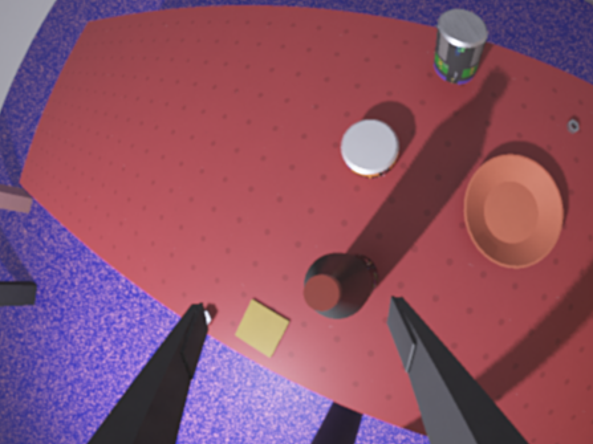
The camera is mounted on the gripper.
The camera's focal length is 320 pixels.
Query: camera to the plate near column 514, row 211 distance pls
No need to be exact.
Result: ~39 centimeters
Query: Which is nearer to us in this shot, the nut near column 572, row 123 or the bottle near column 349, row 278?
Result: The bottle
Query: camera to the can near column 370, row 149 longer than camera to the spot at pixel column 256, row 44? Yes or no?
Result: No
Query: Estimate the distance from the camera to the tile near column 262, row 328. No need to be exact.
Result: ~49 centimeters
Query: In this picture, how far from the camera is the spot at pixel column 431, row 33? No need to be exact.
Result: ~46 centimeters
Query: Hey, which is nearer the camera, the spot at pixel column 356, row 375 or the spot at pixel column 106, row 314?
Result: The spot at pixel column 356, row 375
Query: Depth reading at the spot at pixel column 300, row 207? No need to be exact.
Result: ~50 centimeters
